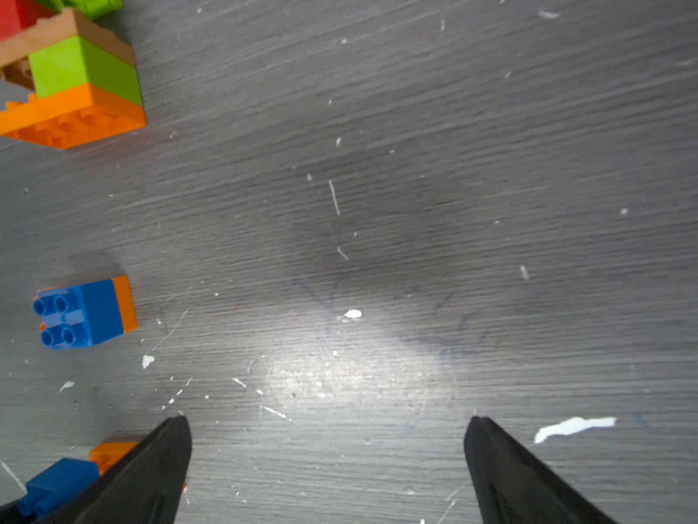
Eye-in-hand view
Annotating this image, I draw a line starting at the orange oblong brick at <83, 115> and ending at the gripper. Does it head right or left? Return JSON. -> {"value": "right"}
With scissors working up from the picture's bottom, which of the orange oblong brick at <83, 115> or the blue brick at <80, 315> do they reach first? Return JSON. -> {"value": "the blue brick"}
